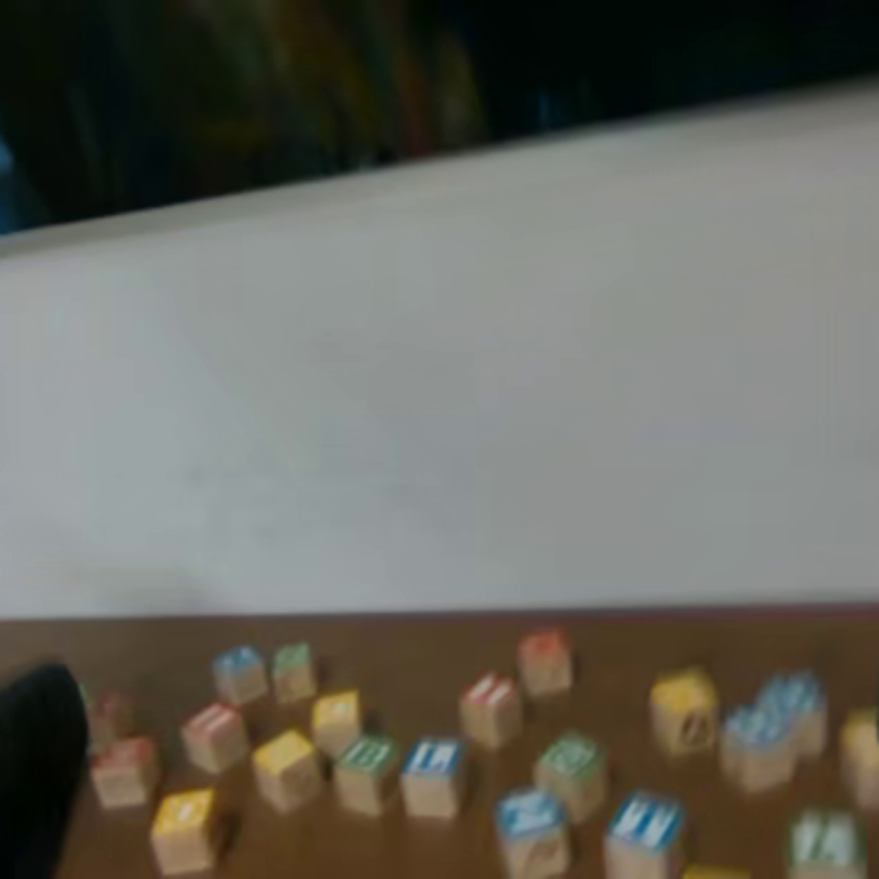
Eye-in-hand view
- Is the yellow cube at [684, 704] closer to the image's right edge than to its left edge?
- yes
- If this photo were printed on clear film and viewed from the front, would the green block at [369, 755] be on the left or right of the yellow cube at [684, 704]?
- left
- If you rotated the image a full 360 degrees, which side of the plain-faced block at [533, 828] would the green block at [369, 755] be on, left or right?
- left
